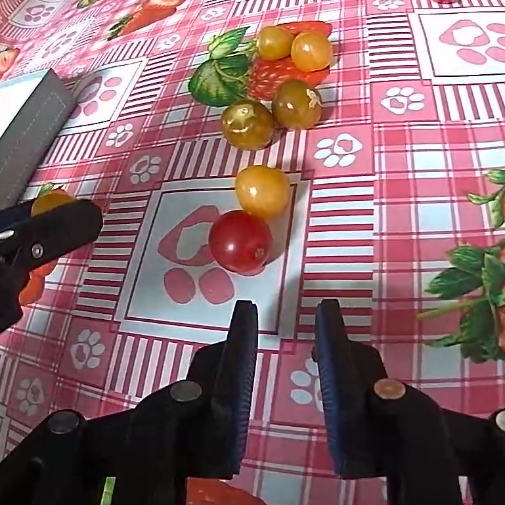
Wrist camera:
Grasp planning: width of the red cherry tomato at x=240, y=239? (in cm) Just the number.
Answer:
2.2
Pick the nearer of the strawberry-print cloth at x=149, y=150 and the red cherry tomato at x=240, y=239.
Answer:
red cherry tomato
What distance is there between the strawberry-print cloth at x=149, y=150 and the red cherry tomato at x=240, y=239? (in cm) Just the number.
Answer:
9.7
